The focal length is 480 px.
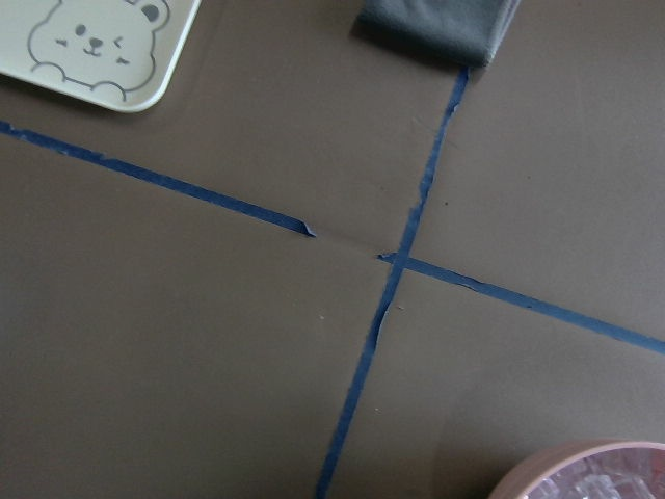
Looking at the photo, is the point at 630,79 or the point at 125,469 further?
the point at 630,79

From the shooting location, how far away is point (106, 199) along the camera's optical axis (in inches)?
15.68

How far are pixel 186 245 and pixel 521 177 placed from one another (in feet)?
0.937

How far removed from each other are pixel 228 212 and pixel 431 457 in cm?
25.8

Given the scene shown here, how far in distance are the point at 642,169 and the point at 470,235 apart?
0.160 metres

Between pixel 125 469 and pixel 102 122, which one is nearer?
pixel 125 469

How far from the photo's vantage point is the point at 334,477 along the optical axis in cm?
38.0

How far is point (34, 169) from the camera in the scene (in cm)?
40.0

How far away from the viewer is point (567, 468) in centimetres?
33.0

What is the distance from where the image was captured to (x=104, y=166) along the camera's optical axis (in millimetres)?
401

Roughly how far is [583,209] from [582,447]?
19.6 cm

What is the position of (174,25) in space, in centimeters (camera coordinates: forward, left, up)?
(41.3, 13.7, 19.1)

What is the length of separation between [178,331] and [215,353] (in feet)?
0.117

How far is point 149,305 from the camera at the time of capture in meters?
0.391

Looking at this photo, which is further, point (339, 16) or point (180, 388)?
point (339, 16)

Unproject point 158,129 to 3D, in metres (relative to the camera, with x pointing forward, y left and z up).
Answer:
(0.405, 0.148, 0.100)

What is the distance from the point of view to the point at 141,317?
1.278 feet

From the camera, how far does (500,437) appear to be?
1.260 ft

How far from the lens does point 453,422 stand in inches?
15.16

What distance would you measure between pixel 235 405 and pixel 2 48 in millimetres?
361

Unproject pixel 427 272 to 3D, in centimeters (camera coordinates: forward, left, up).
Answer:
(39.7, -7.8, -2.1)
